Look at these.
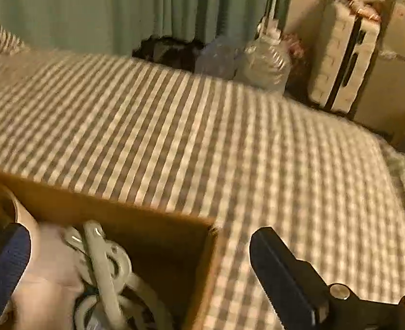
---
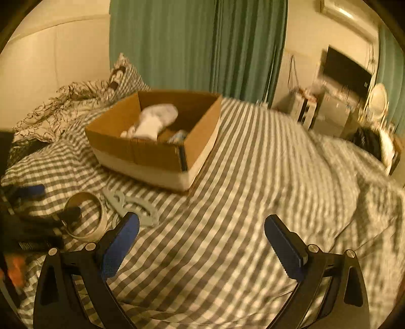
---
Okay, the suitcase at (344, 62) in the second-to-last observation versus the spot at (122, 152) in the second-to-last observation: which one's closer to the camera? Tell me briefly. The spot at (122, 152) in the second-to-last observation is nearer the lens.
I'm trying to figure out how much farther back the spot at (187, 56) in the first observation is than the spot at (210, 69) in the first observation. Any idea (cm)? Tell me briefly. It's 31 centimetres deeper.
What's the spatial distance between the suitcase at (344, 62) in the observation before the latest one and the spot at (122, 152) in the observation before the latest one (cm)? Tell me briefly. Close to 150 centimetres.
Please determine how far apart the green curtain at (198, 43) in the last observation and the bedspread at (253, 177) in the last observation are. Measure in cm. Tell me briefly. Close to 181 centimetres.
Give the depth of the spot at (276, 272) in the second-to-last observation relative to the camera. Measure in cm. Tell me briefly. The spot at (276, 272) in the second-to-last observation sits about 10 centimetres away.
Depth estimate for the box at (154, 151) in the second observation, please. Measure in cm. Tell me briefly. I'd estimate 20 centimetres.
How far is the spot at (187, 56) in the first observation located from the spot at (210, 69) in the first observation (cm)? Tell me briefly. I'd say 40 centimetres.
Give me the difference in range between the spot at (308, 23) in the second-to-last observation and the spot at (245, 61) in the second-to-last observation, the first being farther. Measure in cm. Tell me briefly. About 36 centimetres further away.
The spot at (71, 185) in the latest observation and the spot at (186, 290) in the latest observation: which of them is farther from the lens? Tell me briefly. The spot at (71, 185) in the latest observation is further away.
